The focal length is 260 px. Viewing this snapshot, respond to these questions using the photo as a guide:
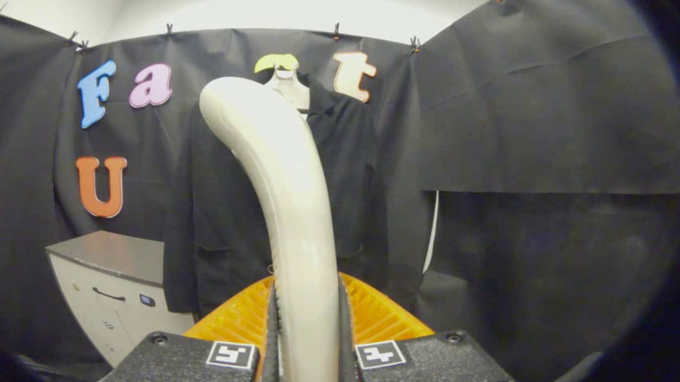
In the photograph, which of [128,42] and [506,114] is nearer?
[506,114]

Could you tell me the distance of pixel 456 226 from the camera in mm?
952

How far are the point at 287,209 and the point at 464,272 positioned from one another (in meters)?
0.99

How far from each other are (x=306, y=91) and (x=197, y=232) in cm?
41.8

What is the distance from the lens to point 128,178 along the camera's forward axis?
31.24 inches

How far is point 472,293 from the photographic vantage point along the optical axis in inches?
32.43

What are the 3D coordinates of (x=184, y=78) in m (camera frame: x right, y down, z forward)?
(-0.625, -0.522, 0.814)

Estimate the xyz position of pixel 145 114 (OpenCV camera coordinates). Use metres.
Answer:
(-0.786, -0.348, 0.787)

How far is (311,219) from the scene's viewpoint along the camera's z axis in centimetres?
11.8

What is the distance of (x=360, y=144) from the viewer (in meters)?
0.55

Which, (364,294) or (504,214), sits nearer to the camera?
(364,294)

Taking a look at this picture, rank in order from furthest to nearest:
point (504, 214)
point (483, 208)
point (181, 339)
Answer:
point (483, 208)
point (504, 214)
point (181, 339)

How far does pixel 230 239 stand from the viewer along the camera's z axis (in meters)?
0.46

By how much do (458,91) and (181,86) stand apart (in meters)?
1.08

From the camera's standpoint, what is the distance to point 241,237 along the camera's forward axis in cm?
46.2

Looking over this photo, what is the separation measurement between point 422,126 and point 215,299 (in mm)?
1019

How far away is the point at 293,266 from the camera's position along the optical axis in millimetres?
111

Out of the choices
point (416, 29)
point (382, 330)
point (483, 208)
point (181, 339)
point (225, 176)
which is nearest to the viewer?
point (181, 339)

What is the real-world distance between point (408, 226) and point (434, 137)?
43.7 cm

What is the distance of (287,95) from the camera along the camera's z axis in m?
0.53

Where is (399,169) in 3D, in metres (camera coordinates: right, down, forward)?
(0.252, -0.099, 1.069)

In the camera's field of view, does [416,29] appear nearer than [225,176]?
No

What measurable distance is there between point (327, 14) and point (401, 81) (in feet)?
1.77
